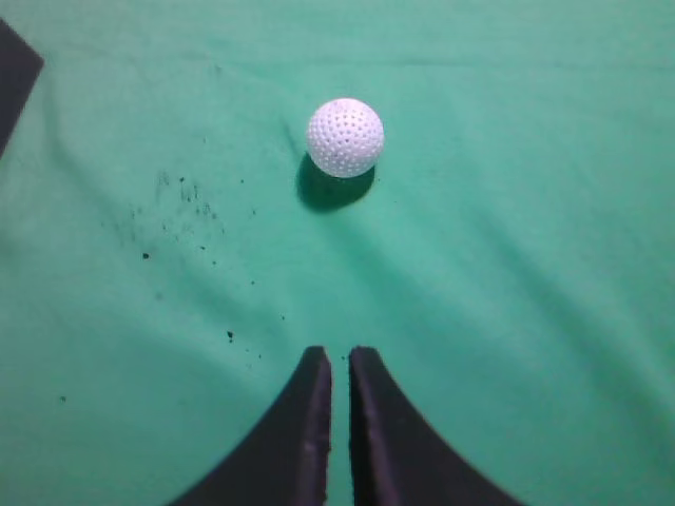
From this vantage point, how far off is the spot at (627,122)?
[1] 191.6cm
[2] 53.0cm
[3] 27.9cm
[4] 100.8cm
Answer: [3] 27.9cm
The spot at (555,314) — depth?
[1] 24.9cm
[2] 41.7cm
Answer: [1] 24.9cm
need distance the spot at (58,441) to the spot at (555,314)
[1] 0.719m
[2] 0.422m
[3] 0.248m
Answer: [3] 0.248m
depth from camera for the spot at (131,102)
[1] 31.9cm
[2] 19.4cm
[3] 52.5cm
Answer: [1] 31.9cm
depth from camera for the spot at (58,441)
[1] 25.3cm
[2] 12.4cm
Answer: [1] 25.3cm
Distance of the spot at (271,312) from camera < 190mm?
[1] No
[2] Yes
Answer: [1] No
